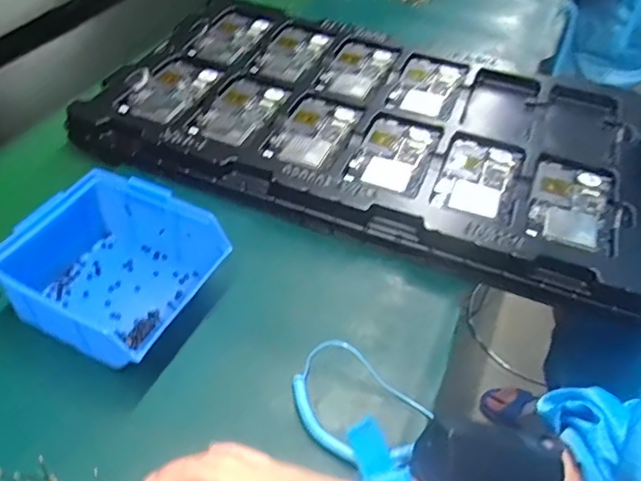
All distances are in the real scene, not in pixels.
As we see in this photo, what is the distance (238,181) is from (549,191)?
293 mm

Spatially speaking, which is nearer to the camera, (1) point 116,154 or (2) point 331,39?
(1) point 116,154

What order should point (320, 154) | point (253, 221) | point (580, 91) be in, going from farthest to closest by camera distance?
point (580, 91)
point (320, 154)
point (253, 221)

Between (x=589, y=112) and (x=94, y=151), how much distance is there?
549 millimetres

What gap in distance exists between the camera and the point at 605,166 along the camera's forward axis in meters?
0.579

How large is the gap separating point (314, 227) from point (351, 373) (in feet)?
0.452

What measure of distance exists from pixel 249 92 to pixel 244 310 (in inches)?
10.69

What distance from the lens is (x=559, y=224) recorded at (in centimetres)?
50.4

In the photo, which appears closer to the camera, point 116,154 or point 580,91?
point 116,154

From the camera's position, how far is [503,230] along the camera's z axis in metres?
0.481

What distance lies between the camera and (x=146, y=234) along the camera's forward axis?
1.528ft

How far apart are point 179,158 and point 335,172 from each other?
0.149m

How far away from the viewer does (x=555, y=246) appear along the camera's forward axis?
47.9 cm

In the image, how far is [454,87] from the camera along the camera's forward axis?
0.654 meters

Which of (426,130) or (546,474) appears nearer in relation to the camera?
(546,474)

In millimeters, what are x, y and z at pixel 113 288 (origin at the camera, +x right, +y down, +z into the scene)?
(-166, 38, 430)

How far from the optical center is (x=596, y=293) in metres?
0.459

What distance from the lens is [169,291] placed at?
44.1 centimetres

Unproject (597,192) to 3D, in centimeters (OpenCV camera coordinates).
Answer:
(26.1, -4.5, 54.6)

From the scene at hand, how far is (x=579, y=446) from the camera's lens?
0.327m

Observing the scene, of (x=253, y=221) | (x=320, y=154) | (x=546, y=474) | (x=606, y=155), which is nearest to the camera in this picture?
(x=546, y=474)

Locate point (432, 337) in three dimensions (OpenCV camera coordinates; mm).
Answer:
(87, 76, 438)

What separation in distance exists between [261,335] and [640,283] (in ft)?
0.998
